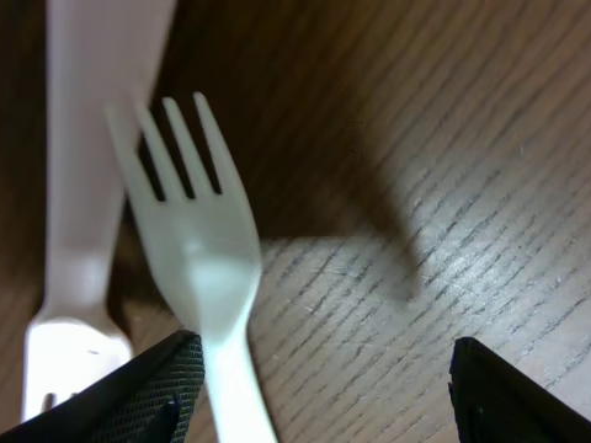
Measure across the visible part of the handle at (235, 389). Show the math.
Real span: about 1.4 cm
Endpoints: (209, 396), (257, 384)
Span in pixels = sqrt((257 - 209)^2 + (396 - 384)^2) = 49 px
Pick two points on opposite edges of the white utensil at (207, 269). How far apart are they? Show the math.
Real span: about 2.8 cm
Endpoints: (158, 285), (260, 254)
Span in pixels = sqrt((260 - 158)^2 + (285 - 254)^2) = 107 px
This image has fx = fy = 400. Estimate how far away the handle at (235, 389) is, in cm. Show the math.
Distance from the camera = focal length * real span / span in pixels = 400 * 1.4 / 49 = 11.4 cm
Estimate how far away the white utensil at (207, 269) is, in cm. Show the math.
Distance from the camera = focal length * real span / span in pixels = 400 * 2.8 / 107 = 10.5 cm
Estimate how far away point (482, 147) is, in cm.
9.3
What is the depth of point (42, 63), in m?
0.08
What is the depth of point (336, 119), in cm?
8.8
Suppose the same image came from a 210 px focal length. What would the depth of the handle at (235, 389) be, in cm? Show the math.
Distance from the camera = focal length * real span / span in pixels = 210 * 1.4 / 49 = 6.0 cm
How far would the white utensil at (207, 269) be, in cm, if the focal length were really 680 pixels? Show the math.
Distance from the camera = focal length * real span / span in pixels = 680 * 2.8 / 107 = 17.8 cm
